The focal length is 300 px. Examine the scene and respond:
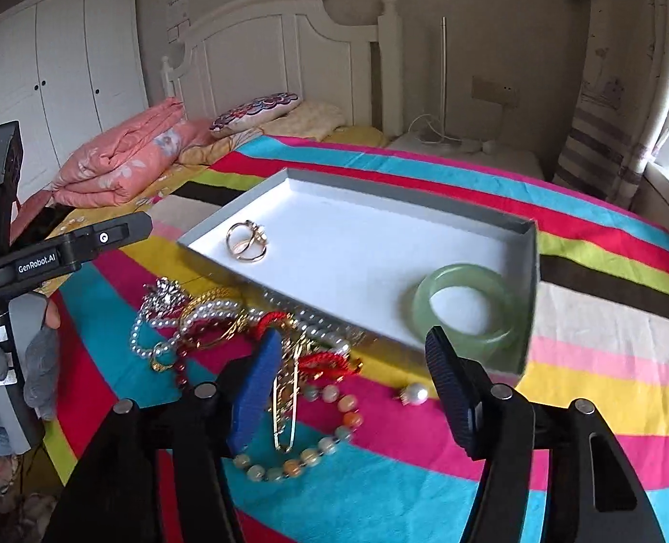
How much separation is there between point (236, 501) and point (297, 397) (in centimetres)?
7.7

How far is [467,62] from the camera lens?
30.33 inches

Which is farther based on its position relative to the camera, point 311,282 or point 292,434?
point 311,282

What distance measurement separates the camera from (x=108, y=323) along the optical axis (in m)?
0.222

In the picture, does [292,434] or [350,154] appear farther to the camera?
[350,154]

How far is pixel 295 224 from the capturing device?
0.995 feet

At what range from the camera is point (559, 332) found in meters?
0.172

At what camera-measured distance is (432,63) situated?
83.4 centimetres

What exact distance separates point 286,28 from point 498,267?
4.266ft

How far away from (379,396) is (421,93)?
1.104 m

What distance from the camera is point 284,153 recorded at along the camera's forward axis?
0.494 meters

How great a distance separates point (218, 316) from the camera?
21.4cm

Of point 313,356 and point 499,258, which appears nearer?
point 313,356

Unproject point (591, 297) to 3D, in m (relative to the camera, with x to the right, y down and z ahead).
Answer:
(0.226, 0.026, 0.188)

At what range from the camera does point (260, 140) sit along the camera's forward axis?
1.724 feet

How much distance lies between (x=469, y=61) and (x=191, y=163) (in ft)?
3.644

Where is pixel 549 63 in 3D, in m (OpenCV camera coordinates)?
(0.715, -0.699, 0.608)
